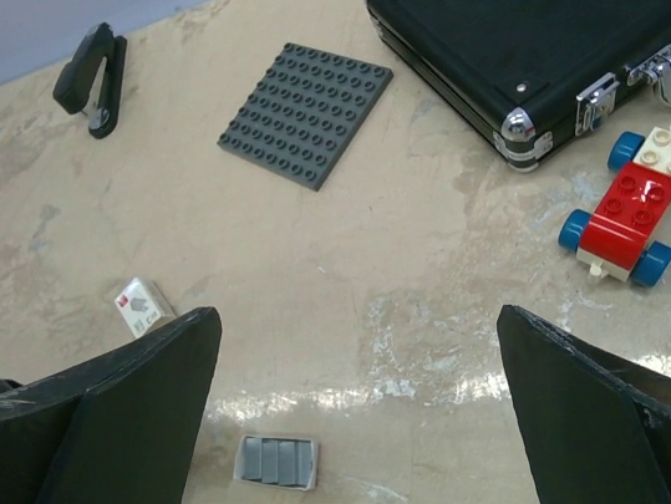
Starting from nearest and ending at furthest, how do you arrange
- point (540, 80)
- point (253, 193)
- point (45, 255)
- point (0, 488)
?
1. point (0, 488)
2. point (540, 80)
3. point (253, 193)
4. point (45, 255)

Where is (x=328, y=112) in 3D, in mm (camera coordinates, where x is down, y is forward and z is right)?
(-123, 436, -6)

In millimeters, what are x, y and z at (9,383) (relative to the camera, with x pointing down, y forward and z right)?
(86, 324, -211)

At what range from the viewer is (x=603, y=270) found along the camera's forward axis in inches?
11.30

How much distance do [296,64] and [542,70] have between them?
0.809 feet

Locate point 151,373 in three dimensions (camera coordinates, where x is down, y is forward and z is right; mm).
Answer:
(26, 105, -39)

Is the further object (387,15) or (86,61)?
(86,61)

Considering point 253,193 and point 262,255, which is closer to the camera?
point 262,255

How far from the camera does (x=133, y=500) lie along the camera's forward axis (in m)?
0.10

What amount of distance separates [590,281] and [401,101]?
8.61 inches

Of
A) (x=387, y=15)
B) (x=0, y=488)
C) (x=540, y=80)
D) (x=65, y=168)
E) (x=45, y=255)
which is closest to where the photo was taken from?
(x=0, y=488)

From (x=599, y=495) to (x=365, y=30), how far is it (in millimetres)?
463

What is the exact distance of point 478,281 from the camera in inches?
13.13

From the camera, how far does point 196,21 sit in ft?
1.92

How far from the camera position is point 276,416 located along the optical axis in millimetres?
355

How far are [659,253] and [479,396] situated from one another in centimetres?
13.6

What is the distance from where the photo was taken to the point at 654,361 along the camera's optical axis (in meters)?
0.27

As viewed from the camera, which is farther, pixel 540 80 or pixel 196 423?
pixel 540 80

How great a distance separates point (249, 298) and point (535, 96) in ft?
0.85

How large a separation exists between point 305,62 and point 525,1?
8.20 inches

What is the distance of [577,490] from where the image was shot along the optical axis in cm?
9.3

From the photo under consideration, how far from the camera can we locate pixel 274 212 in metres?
0.43

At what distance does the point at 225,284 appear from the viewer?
16.47 inches
